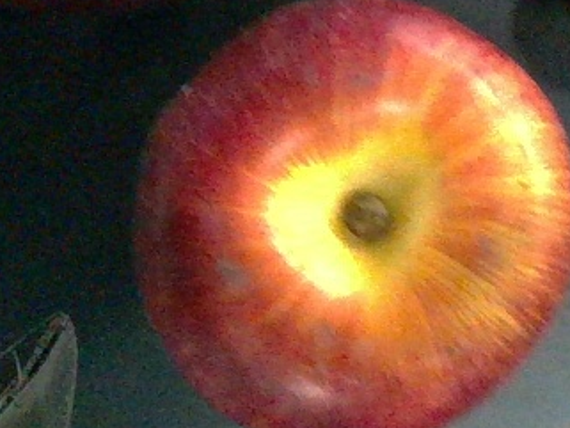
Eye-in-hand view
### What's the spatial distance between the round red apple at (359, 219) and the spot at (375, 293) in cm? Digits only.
1.2

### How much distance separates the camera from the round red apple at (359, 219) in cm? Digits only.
10.7

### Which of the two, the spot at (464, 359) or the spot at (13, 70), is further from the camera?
spot at (13, 70)

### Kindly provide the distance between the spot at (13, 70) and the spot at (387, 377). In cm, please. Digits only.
12.9

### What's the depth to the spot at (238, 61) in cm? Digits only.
10.9

